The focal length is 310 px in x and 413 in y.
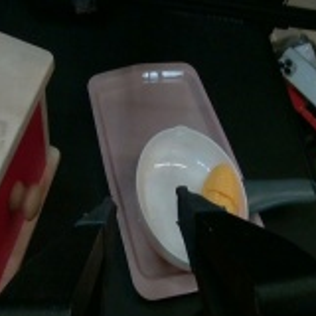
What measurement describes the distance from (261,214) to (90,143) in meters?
0.195

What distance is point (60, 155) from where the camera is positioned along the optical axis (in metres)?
0.300

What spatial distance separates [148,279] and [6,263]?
0.117 metres

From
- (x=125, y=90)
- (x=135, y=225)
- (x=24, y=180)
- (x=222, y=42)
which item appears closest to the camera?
(x=24, y=180)

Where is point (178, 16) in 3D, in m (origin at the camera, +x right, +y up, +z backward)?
(0.031, 0.161, -0.472)

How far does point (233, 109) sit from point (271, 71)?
96 millimetres

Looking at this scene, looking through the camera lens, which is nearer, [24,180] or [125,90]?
[24,180]

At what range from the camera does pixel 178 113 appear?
374mm

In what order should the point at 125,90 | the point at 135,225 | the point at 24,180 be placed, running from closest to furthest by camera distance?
the point at 24,180 → the point at 135,225 → the point at 125,90

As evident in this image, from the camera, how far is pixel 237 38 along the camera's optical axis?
1.571 feet

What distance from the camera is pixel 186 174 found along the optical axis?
32.2cm

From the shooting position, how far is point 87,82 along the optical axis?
0.372m

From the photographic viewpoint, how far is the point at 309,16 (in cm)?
58.1

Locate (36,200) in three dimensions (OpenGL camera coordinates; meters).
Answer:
(-0.088, -0.023, -0.220)

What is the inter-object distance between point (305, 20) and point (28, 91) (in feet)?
1.764

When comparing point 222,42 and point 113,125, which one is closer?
point 113,125

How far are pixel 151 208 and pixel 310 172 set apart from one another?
0.211 m

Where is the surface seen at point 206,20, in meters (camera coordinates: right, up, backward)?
(0.074, 0.160, -0.483)

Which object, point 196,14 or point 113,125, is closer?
point 113,125

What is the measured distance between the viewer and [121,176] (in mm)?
317

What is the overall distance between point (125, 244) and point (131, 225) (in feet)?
0.063

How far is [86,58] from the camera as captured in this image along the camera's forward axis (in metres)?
0.389

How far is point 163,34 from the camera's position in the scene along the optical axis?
1.459 ft
